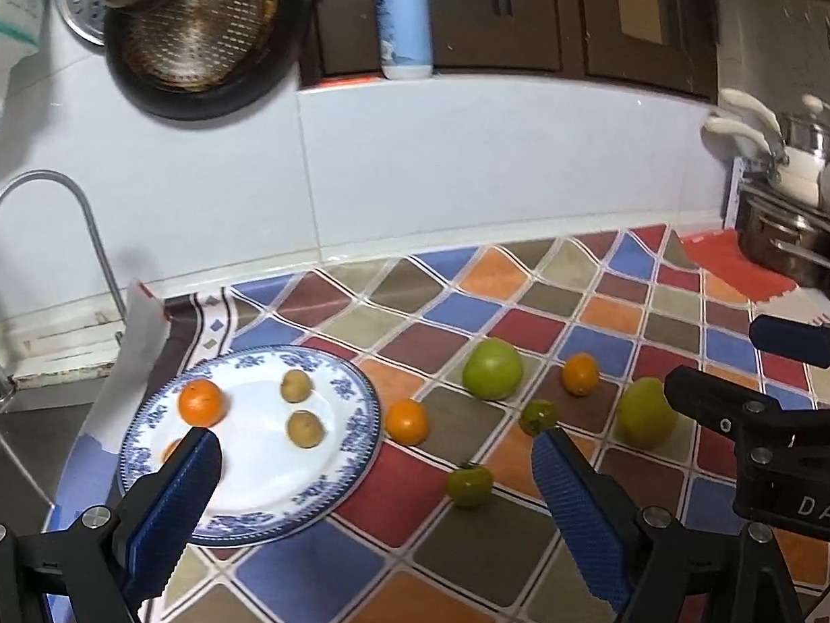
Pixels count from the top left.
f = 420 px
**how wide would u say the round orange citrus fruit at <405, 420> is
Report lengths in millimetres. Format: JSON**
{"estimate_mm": 31}

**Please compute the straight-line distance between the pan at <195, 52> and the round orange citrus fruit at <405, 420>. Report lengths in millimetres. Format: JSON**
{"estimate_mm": 387}

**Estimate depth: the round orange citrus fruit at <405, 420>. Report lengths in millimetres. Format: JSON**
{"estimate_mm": 287}

